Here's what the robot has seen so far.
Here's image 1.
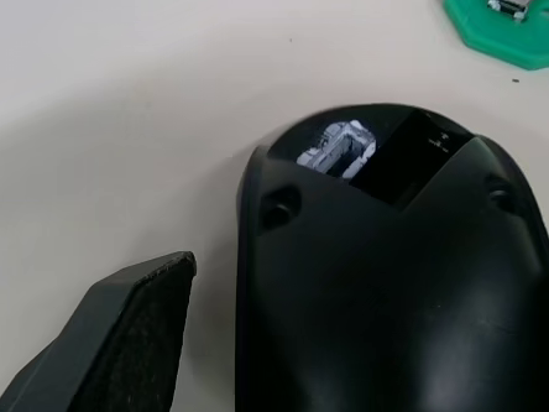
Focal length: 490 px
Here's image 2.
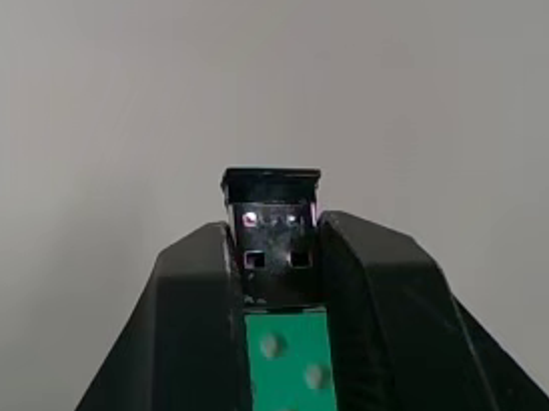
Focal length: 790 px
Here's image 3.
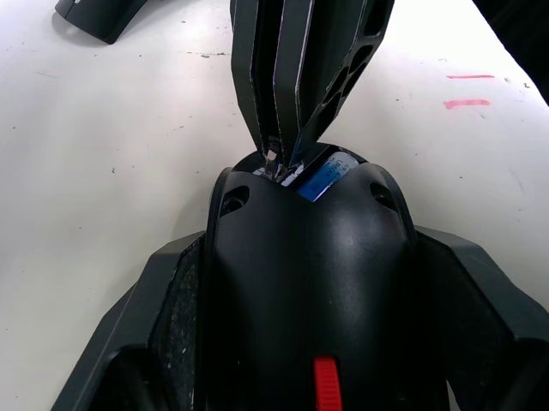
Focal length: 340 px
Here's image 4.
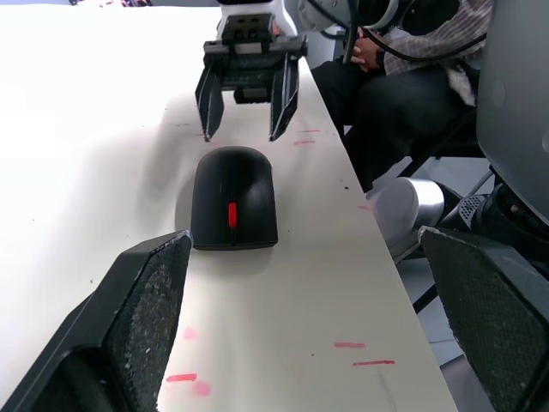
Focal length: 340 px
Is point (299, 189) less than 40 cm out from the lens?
Yep
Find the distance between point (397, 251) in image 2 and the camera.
Approximately 8.5 cm
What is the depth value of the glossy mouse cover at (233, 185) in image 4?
Approximately 23.8 cm
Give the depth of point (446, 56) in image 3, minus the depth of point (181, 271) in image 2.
10.4 cm
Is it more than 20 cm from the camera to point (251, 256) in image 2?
Nope
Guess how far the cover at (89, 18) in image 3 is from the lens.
Approximately 18.9 cm
